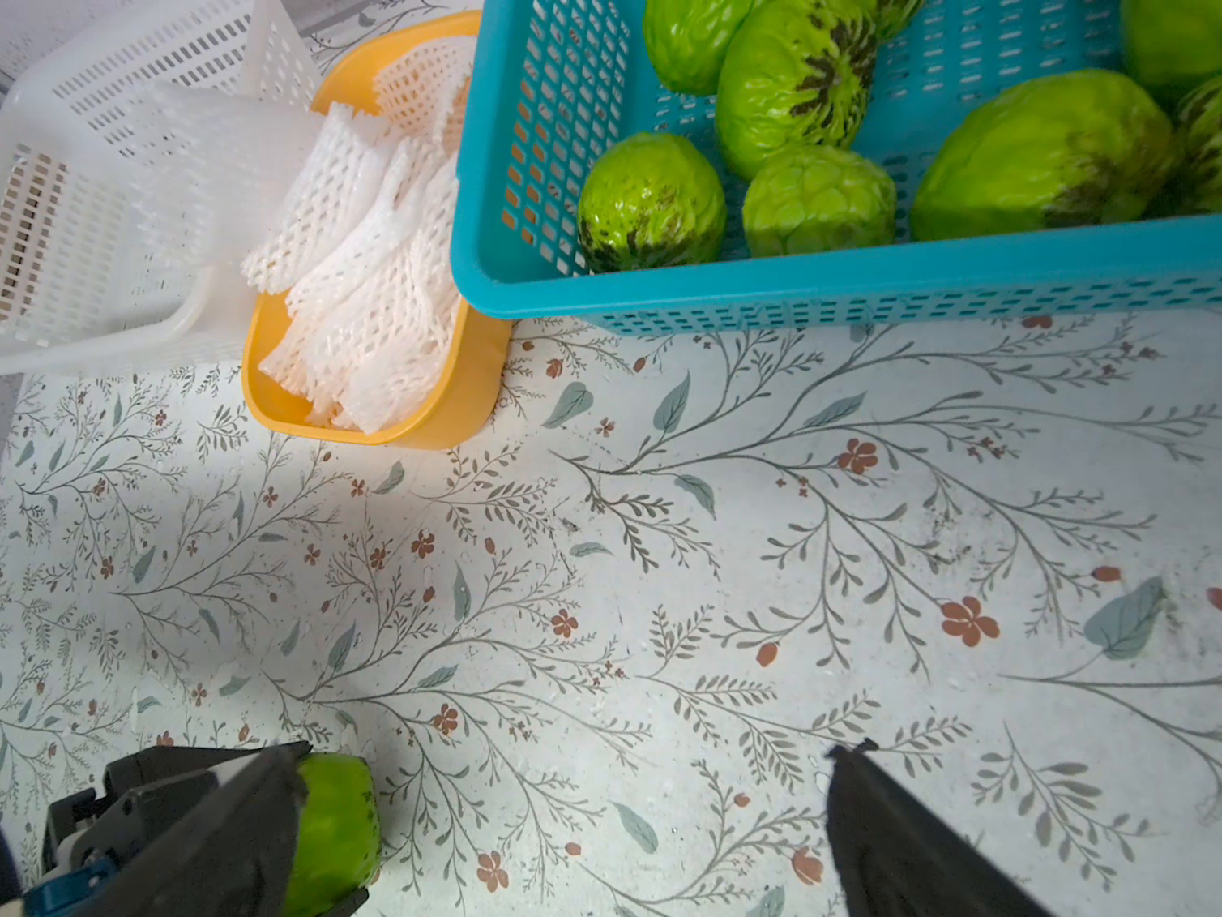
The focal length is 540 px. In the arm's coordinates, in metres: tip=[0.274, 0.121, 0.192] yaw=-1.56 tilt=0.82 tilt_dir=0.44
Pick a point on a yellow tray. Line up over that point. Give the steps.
Yellow tray: at (454, 413)
Going straight down, the gripper lands at: (726, 691)
Error right in the image ≈ -0.130 m
Error up in the image ≈ 0.132 m
Image right, in the arm's axes = (cos(yaw), sin(yaw)) = (cos(-1.56), sin(-1.56)) = (0.011, -1.000)
Image up, in the arm's axes = (-sin(yaw), cos(yaw)) = (1.000, 0.011)
Move = error right * image right + error up * image up = -0.130 * (0.011, -1.000) + 0.132 * (1.000, 0.011) = (0.131, 0.131) m
Goal = tip + move = (0.274, 0.121) + (0.131, 0.131) = (0.405, 0.252) m
Distance to move = sqrt(0.131^2 + 0.131^2) = 0.185 m
Already lined up (within 0.02 m)? 0.185 >= 0.02, so no
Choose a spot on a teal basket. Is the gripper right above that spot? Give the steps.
Teal basket: at (567, 89)
Going straight down, the gripper lands at: (726, 691)
Error right in the image ≈ -0.052 m
Error up in the image ≈ 0.283 m
Image right, in the arm's axes = (cos(yaw), sin(yaw)) = (cos(-1.56), sin(-1.56)) = (0.011, -1.000)
Image up, in the arm's axes = (-sin(yaw), cos(yaw)) = (1.000, 0.011)
Move = error right * image right + error up * image up = -0.052 * (0.011, -1.000) + 0.283 * (1.000, 0.011) = (0.282, 0.055) m
Goal = tip + move = (0.274, 0.121) + (0.282, 0.055) = (0.556, 0.176) m
Distance to move = sqrt(0.282^2 + 0.055^2) = 0.287 m
Lined up (within 0.02 m)? 0.287 >= 0.02, so no
